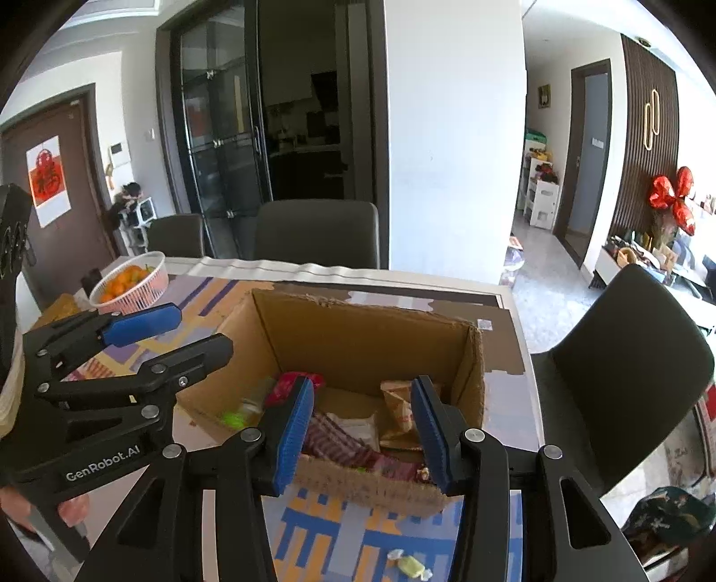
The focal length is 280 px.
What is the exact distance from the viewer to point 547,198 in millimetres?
2545

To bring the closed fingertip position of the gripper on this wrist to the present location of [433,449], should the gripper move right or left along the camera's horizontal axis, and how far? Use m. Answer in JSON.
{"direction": "right", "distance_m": 0.023}

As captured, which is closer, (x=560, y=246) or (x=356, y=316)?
(x=356, y=316)

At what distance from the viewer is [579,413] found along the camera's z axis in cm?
49.2

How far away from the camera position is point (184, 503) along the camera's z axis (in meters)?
0.047

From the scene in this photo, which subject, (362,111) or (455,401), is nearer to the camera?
(455,401)

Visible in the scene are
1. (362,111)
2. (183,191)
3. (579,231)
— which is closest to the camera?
(362,111)

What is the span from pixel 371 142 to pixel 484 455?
1.403 meters

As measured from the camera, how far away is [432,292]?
531mm

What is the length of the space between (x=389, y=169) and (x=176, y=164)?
1.514m

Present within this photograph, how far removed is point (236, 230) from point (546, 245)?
9.731ft

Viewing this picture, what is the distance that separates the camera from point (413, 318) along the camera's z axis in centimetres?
24.2

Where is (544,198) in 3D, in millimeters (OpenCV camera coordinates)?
(2176, -1302, 2570)

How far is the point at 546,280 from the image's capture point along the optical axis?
1901 millimetres

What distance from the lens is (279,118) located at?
9.687 ft

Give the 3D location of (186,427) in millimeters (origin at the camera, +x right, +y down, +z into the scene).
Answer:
(-245, 166, 302)

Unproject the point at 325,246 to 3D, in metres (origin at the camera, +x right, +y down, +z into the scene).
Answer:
(-0.096, -0.164, 0.711)

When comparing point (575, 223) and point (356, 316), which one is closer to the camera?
point (356, 316)

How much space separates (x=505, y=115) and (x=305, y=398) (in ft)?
4.208

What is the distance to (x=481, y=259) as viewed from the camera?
1290mm

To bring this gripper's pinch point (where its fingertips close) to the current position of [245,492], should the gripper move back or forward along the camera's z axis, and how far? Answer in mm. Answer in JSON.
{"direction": "back", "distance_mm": 77}

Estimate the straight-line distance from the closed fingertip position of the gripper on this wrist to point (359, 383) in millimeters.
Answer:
203

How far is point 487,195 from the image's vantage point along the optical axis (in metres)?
1.089

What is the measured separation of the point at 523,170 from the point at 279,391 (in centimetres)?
396.4

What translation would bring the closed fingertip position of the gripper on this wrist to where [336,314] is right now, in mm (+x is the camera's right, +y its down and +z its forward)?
(-25, -30, 135)

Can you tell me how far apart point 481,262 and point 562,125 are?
106.73 inches

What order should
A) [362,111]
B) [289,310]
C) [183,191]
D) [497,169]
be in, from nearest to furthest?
[289,310] → [497,169] → [362,111] → [183,191]
